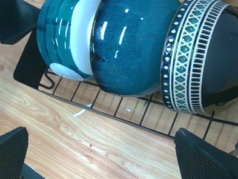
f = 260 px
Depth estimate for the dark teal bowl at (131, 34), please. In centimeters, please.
22.0 cm
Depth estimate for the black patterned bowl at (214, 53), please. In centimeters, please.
20.1 cm
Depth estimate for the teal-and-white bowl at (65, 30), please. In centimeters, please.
26.9 cm
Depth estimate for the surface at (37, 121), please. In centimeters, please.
40.3 cm
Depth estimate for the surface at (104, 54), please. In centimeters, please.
22.8 cm
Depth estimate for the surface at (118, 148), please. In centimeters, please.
33.0 cm
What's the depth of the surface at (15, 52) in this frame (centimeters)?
47.3 cm
